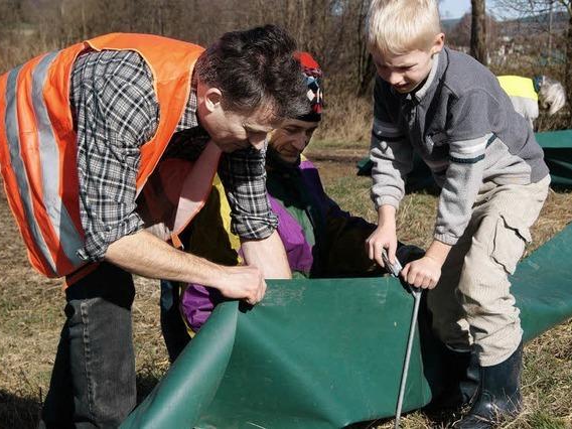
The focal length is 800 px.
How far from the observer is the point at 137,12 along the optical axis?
17.6m

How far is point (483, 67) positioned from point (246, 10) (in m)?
13.8

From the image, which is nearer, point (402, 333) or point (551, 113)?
point (402, 333)

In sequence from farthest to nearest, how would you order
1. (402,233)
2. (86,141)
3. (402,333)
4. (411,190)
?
(411,190) → (402,233) → (402,333) → (86,141)

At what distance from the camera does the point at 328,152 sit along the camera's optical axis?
10.7 meters

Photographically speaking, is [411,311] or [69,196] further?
[411,311]

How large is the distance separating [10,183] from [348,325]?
1149mm

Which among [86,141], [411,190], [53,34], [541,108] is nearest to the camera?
[86,141]

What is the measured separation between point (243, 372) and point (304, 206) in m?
1.24

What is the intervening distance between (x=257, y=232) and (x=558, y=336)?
1605 mm

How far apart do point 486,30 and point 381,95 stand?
9656 mm

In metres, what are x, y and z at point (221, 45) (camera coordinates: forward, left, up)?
(2.24, 0.18, 0.47)

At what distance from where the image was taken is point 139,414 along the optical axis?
6.81 feet

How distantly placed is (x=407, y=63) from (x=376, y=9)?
8.2 inches

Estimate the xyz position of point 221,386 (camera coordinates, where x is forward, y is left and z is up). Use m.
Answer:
(2.44, 0.20, -0.52)

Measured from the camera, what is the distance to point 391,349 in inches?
108

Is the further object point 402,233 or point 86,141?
point 402,233

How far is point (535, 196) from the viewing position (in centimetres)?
292

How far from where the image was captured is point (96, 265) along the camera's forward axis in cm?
244

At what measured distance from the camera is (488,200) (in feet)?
9.60

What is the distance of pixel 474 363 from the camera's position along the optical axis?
2916 millimetres

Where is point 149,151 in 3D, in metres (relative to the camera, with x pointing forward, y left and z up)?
(2.26, 0.38, 0.18)

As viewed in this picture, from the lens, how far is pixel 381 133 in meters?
3.07
